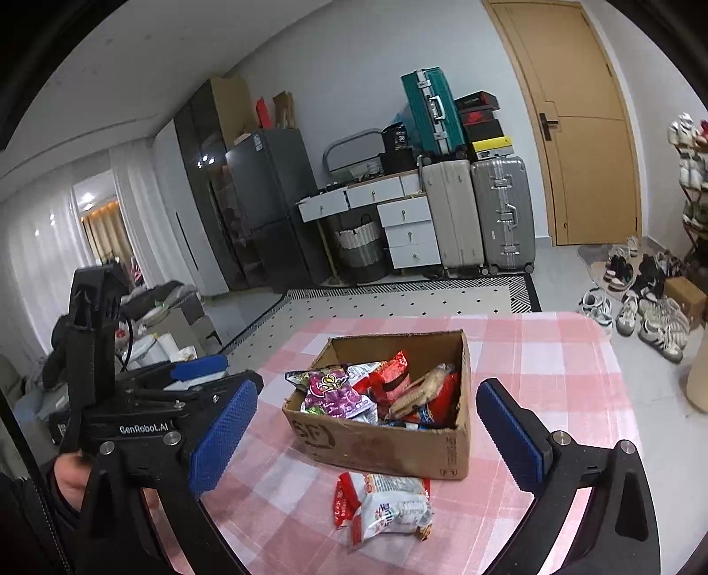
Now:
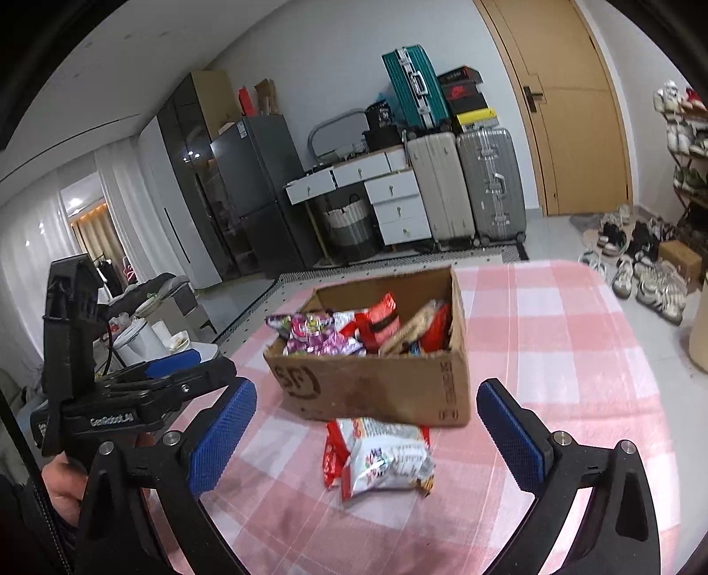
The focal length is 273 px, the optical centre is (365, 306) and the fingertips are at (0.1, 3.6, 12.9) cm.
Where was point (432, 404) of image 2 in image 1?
[435, 464]
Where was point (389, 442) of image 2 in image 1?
[396, 498]
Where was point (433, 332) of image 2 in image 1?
[441, 398]
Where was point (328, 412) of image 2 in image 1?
[339, 460]
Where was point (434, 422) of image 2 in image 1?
[435, 476]
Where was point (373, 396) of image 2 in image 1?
[382, 453]
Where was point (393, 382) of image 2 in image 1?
[402, 446]
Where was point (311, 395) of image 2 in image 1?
[325, 446]
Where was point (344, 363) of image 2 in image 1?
[359, 428]
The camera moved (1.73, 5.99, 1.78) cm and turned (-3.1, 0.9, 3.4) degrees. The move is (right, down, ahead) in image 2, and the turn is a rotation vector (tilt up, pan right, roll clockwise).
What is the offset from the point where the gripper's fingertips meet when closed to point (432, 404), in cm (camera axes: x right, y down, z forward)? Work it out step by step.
In image 1: (435, 464)
Lens distortion: too large to triangulate
Estimated depth: about 25.1 cm
Right of the camera: about 6.6 cm
Down from the camera: about 9.7 cm
From the fingertips = (right, down, depth) - fingertips = (6.6, 9.7, 25.1) - (0.1, 3.6, 12.9) = (6.5, 6.1, 12.2) cm
If I closed now, would that point be between the fingertips? no
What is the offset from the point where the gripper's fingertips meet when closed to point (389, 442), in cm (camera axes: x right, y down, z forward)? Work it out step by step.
In image 1: (396, 498)
Lens distortion: too large to triangulate
Estimated depth: about 21.7 cm
Right of the camera: about 2.0 cm
Down from the camera: about 12.0 cm
From the fingertips = (right, down, depth) - fingertips = (2.0, 12.0, 21.7) - (0.1, 3.6, 12.9) = (1.9, 8.4, 8.8) cm
If I closed now, would that point be between the fingertips? no
